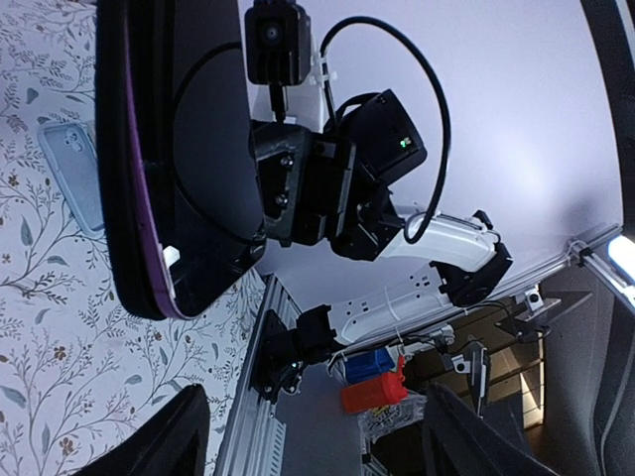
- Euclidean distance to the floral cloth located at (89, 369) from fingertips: 29.4 centimeters
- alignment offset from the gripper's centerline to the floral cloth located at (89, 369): left 22.3 centimeters and down 14.9 centimeters
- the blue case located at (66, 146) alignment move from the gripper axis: left 31.0 centimeters and up 4.1 centimeters
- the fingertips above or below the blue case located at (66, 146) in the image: below
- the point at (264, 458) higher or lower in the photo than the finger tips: lower
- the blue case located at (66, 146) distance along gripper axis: 28.6 centimeters
